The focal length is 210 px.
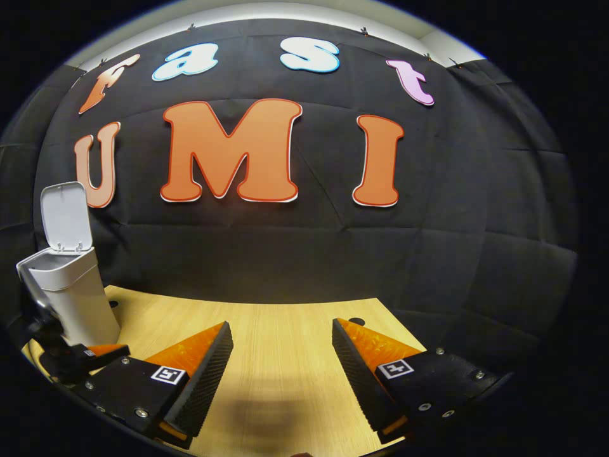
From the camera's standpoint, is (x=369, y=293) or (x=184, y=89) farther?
(x=369, y=293)

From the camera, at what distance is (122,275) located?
0.54 m

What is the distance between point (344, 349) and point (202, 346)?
95 millimetres

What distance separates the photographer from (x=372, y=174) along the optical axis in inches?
25.27

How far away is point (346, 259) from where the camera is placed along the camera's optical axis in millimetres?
712

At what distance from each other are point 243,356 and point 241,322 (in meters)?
0.16

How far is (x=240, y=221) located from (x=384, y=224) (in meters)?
0.50

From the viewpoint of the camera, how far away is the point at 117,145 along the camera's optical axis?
1.326 feet

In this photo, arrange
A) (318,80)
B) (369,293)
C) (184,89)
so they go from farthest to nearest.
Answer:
(369,293)
(318,80)
(184,89)

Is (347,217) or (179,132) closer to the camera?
(179,132)

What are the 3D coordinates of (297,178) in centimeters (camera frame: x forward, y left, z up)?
(59.1, 1.9, 16.9)

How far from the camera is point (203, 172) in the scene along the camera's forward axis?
0.51 m

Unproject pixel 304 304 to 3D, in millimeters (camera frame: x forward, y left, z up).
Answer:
(731, -8, -324)

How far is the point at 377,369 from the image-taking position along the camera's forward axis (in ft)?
0.24

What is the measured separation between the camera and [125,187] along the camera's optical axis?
18.11 inches

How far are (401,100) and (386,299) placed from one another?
3.163ft

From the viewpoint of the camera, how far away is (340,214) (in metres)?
0.66

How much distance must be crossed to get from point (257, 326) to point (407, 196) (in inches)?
28.98

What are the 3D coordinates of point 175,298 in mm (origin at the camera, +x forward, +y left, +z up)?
(629, 485, -307)

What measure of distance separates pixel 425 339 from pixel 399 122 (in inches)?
49.90

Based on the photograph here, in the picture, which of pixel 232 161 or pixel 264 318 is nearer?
pixel 232 161

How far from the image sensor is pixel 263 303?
689 mm

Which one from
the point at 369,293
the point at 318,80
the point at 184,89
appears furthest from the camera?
the point at 369,293
